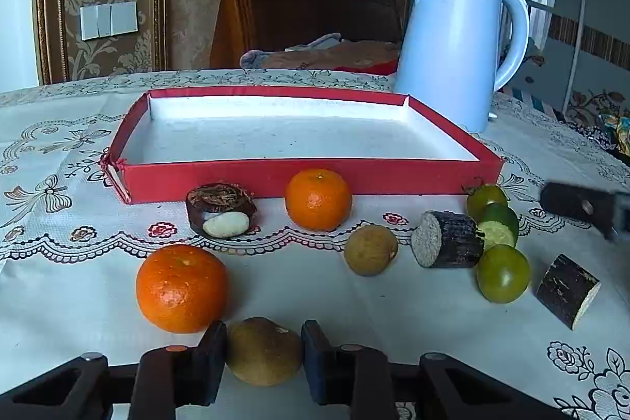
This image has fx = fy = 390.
Q1. In top-left-origin pixel coordinates, is the y of the dark nut-like fruit at (222, 216) minus the y of the white kettle negative or positive?
A1. positive

Q2. To move the white kettle to the centre of the picture, should it be slid left or right?
A2. left

Q3. After a 180-degree roll of the camera about its lens axis, is the white kettle pictured to the left or right of the brown round fruit at (264, 351)?
A3. left

Q4. After a quarter turn to the left, which edge would the large orange at (181, 288) be closer to, the top or bottom?
A4. bottom

Q5. If this photo were converted to a disparity image with closer points shown lighter, which would be lighter, the dark nut-like fruit at (222, 216) or the white kettle?
A5. the dark nut-like fruit

Q6. If you slide a card upward over the picture from the bottom, which of the white kettle or the dark nut-like fruit at (222, 216) disappears later?
A6. the white kettle

